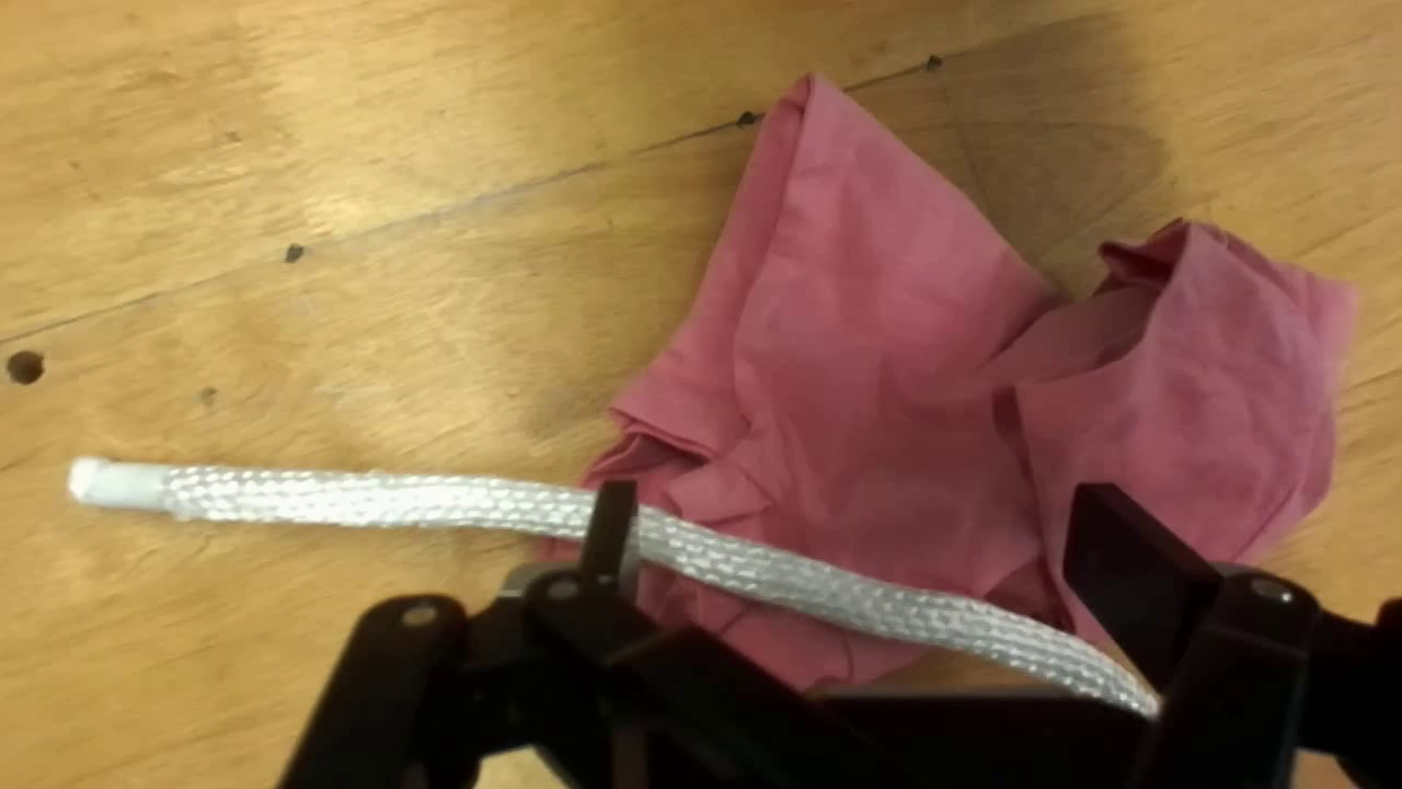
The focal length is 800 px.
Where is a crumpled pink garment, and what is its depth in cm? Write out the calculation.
Pixel: (876, 362)
Opposite edges: (704, 280), (1309, 509)
Size in the image = sqrt((1309 - 704)^2 + (509 - 280)^2) = 647 px
True size: about 17.6 cm
Depth = focal length * true size / size in the image = 800 * 17.6 / 647 = 21.8 cm
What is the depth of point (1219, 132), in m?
0.28
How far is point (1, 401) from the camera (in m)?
0.22
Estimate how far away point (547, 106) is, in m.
0.25
